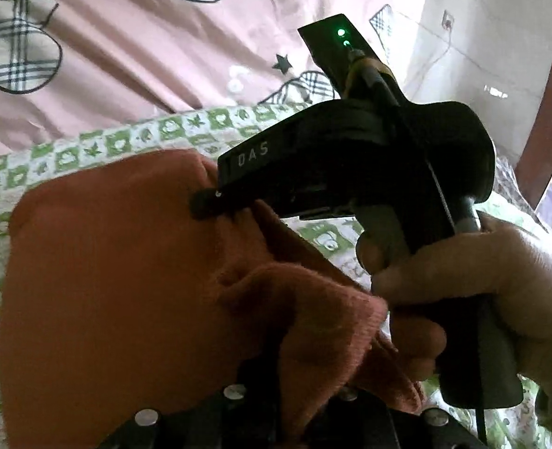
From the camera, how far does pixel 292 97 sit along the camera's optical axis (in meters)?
0.554

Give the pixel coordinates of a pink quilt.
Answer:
(117, 52)

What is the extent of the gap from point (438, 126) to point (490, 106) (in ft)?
5.806

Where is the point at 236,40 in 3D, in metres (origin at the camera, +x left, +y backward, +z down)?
(0.071, -0.436, -0.323)

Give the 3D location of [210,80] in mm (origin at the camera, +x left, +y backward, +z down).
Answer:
(113, -456, -252)

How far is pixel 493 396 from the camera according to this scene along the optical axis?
80mm

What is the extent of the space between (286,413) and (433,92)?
141.1 cm

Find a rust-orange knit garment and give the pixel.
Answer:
(107, 283)

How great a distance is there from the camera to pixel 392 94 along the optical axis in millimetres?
107

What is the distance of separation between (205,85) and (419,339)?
0.489 metres

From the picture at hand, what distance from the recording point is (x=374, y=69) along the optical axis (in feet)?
0.380

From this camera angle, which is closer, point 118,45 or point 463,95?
point 118,45

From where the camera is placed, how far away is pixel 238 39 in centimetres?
43.7

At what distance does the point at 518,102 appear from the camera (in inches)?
42.17

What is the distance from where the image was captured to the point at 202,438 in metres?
0.056

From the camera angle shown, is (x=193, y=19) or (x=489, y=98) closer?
(x=193, y=19)

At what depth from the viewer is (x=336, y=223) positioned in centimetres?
30.0

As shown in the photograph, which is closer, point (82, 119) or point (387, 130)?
point (387, 130)

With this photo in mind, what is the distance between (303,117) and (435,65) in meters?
1.309
